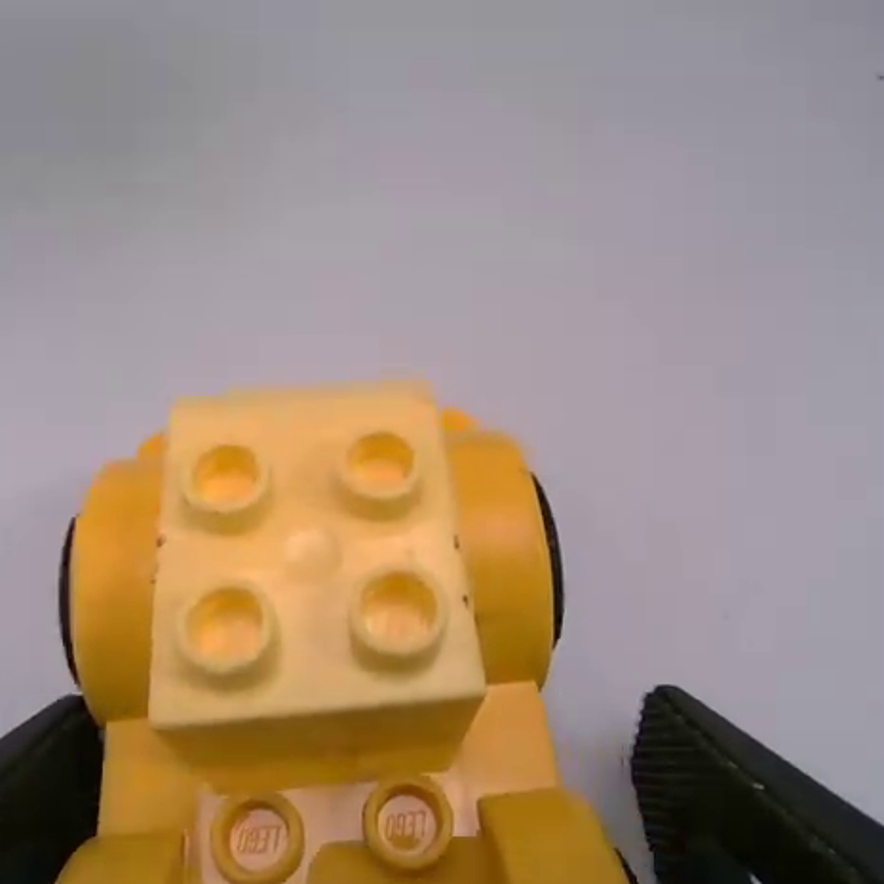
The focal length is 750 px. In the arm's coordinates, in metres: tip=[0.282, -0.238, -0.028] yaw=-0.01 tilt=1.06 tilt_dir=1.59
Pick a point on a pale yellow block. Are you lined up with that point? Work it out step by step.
Pale yellow block: pixel (307, 552)
Going straight down, the gripper lands at: (369, 732)
Error right in the image ≈ -0.004 m
Error up in the image ≈ 0.009 m
Image right, in the arm's axes = (cos(yaw), sin(yaw)) = (cos(-0.01), sin(-0.01)) = (1.000, -0.010)
Image up, in the arm's axes = (-sin(yaw), cos(yaw)) = (0.010, 1.000)
Move = error right · image right + error up · image up = -0.004 · (1.000, -0.010) + 0.009 · (0.010, 1.000) = (-0.004, 0.009) m
New position = tip + move = (0.282, -0.238) + (-0.004, 0.009) = (0.278, -0.229) m
Length of the move = √((-0.004)² + 0.009²) = 0.010 m
Lined up (within 0.02 m)? 0.010 < 0.02, so yes
